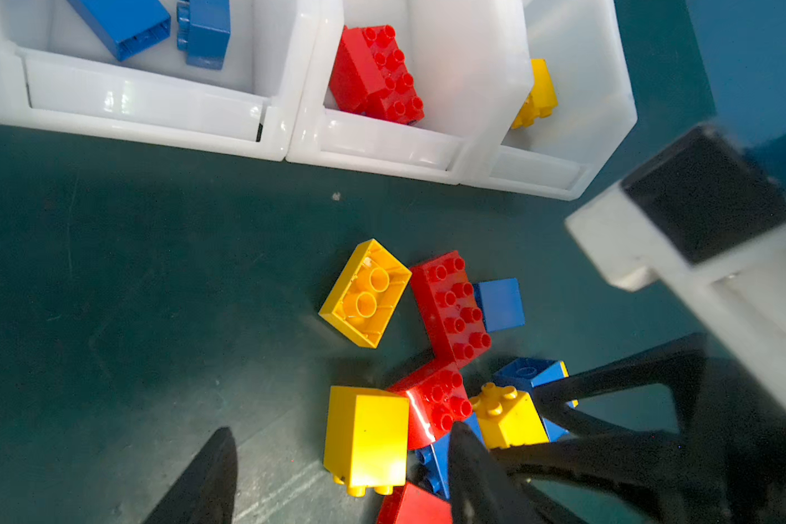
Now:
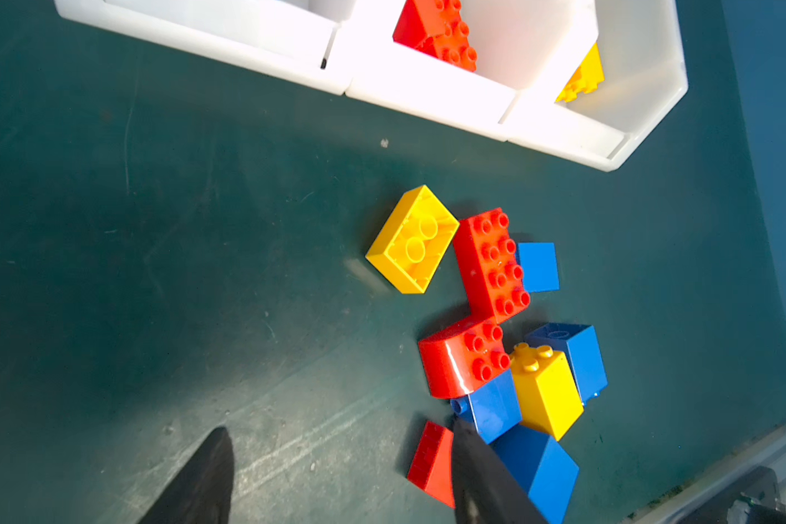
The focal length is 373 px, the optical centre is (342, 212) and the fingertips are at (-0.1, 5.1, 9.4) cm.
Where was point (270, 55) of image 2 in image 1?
[204, 135]
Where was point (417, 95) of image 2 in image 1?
[359, 154]
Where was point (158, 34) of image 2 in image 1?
[91, 128]
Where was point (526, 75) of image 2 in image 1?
[470, 124]
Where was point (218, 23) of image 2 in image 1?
[148, 112]
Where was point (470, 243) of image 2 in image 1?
[426, 290]
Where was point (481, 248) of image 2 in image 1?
[436, 295]
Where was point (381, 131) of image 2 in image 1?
[330, 187]
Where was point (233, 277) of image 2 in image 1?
[182, 349]
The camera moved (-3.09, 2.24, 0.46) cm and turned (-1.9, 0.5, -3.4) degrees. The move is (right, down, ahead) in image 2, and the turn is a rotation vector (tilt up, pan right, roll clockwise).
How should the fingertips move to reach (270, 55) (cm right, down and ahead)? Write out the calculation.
Match in image 1: (204, 135)
Lens distortion: small
With the camera's turn undone = (204, 135) rotated by (1.9, -0.5, 3.4) degrees = (204, 113)
Parallax in x = 204 - 270 = -66 px
Pixels from centre = 204 - 342 = -138 px
Depth = (focal length * move right - pixels from centre * move ahead) / parallax = (373 * (-3.09) - (-138) * 0.46) / (-66) = (-1152.57 - (-63.48)) / (-66) = -1089.09 / (-66) = 16.5 cm
Right of the camera: about -3.2 cm
Down from the camera: about -6.5 cm
Offset = (right, down, depth) - fingertips = (-3.2, -6.5, 16.5) - (-0.1, 5.1, 9.4) = (-3.1, -11.6, 7.1) cm
Would closing now pinch that exact spot? no
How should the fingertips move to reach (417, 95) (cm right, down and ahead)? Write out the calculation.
Match in image 1: (359, 154)
Lens distortion: small
With the camera's turn undone = (359, 154) rotated by (1.9, -0.5, 3.4) degrees = (360, 142)
Parallax in x = 360 - 417 = -57 px
Pixels from centre = 360 - 342 = 18 px
Depth = (focal length * move right - pixels from centre * move ahead) / parallax = (373 * (-3.09) - 18 * 0.46) / (-57) = (-1152.57 - 8.28) / (-57) = -1160.85 / (-57) = 20.4 cm
Right of the camera: about 4.2 cm
Down from the camera: about -6.0 cm
Offset = (right, down, depth) - fingertips = (4.2, -6.0, 20.4) - (-0.1, 5.1, 9.4) = (4.3, -11.1, 11.0) cm
Would closing now pinch that exact spot? no
